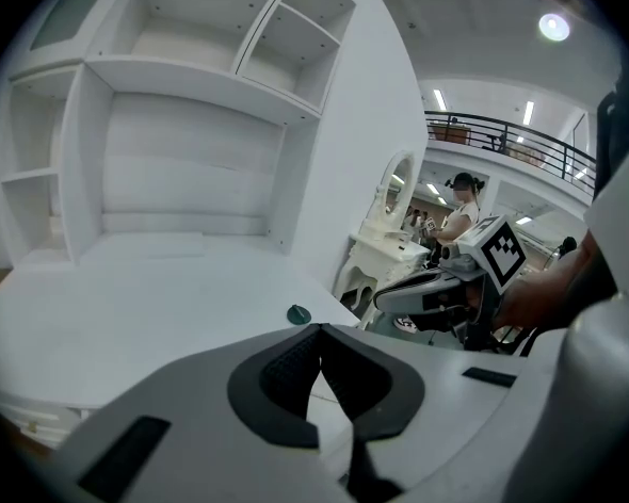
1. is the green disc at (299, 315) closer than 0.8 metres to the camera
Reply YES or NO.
YES.
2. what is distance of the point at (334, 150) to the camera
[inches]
Approximately 31.8 inches.
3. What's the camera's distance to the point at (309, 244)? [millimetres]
Approximately 1021 millimetres.
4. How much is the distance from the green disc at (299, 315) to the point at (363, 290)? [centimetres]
Approximately 128.6 centimetres.
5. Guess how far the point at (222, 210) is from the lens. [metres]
Approximately 0.605 metres.
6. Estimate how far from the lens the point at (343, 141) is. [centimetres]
Approximately 81.4 centimetres.
